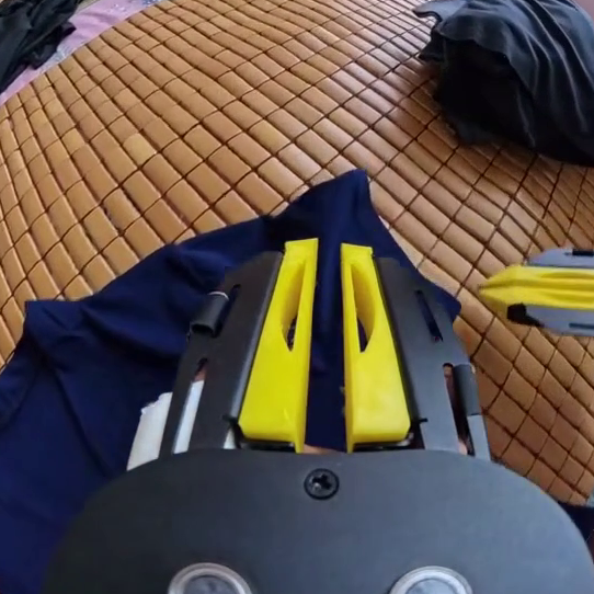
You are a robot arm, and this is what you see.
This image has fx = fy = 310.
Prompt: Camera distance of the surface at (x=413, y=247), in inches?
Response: 9.8 in

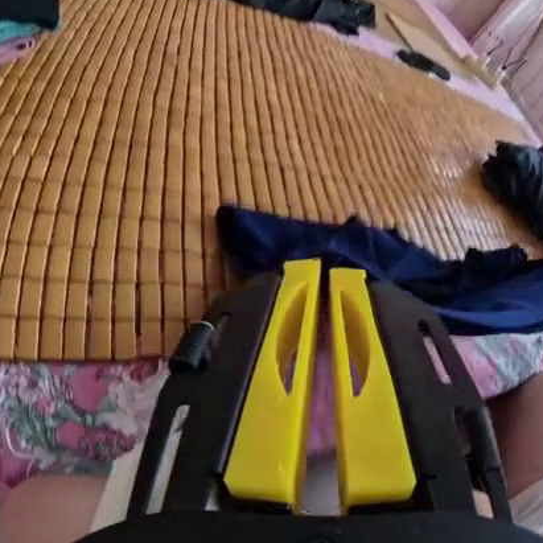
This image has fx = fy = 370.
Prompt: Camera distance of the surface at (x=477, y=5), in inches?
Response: 68.2 in

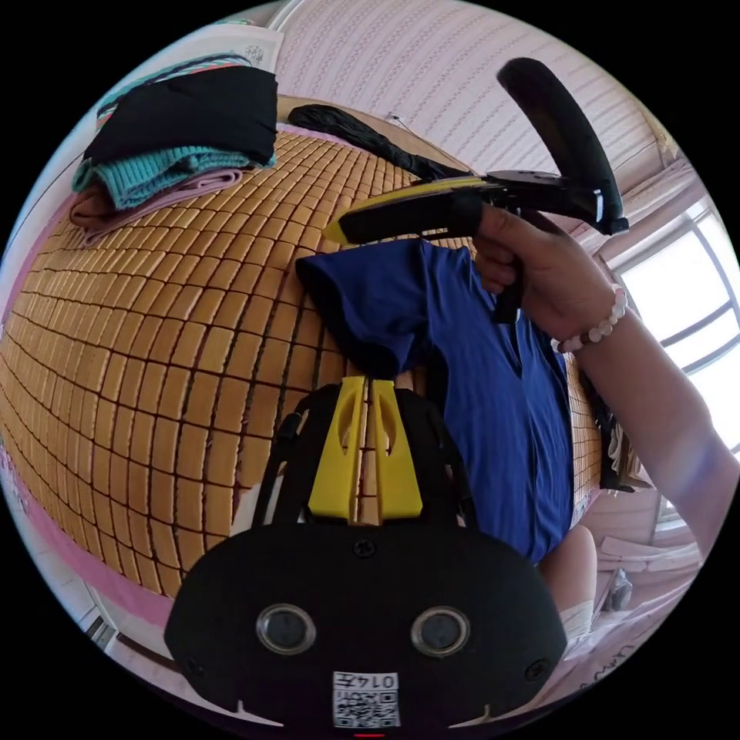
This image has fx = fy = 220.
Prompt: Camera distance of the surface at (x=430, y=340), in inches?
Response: 9.5 in

